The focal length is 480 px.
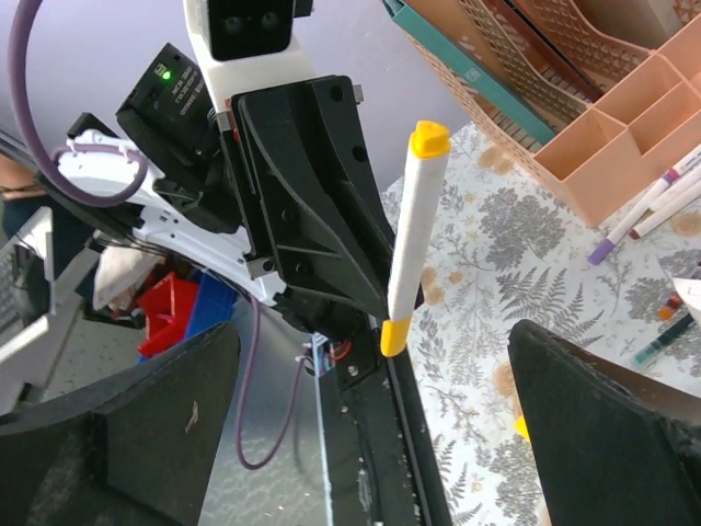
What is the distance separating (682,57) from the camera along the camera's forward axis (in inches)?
18.75

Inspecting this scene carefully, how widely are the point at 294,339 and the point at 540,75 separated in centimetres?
56.2

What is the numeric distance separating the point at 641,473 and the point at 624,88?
53.3 centimetres

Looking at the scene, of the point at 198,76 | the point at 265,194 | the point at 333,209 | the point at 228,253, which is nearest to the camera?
the point at 333,209

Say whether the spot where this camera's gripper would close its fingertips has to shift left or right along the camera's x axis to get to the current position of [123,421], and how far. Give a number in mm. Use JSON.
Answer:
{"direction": "left", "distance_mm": 47}

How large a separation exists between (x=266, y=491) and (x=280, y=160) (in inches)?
23.37

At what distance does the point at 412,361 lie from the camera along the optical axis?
617 millimetres

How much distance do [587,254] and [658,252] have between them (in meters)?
0.073

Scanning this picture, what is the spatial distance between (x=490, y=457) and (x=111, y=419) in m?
0.467

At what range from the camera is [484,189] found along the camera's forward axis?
2.268 feet

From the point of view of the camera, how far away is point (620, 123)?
1.527 feet

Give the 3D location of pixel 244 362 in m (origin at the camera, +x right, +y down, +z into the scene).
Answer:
(-0.199, 0.188, 0.908)

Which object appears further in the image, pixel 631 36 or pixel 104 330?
pixel 104 330

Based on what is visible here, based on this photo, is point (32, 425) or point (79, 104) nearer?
point (32, 425)

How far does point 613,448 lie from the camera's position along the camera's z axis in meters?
0.081

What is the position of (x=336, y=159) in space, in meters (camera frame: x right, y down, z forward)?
(-0.006, -0.050, 0.233)

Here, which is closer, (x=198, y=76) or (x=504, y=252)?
(x=198, y=76)

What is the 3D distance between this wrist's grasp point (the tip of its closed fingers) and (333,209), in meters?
0.085

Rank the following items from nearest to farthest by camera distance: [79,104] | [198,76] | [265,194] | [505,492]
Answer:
1. [265,194]
2. [198,76]
3. [505,492]
4. [79,104]

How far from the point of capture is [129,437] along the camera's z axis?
0.279 feet

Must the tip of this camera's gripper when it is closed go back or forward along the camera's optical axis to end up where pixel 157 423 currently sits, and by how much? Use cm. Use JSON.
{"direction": "back", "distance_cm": 5.4}

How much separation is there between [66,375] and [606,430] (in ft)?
8.958

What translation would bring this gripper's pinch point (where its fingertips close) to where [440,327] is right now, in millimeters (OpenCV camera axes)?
(111, 64, 464)

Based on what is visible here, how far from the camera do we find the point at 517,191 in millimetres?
641

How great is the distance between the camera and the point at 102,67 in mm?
732

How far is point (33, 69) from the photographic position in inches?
28.66

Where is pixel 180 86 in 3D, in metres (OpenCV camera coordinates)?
(-0.101, -0.105, 0.287)
